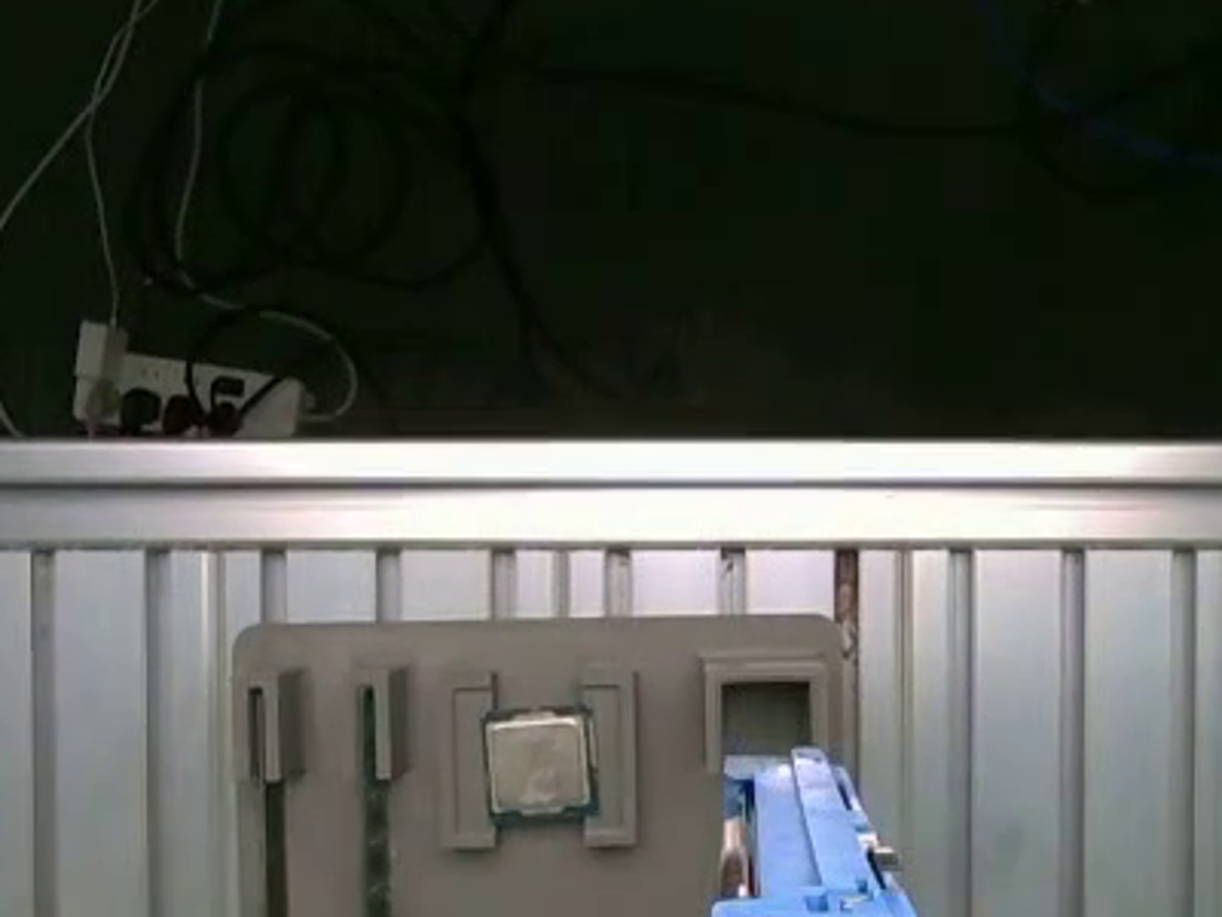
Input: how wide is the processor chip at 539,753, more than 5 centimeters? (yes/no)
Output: No.
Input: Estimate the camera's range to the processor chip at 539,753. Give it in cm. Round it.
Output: 40
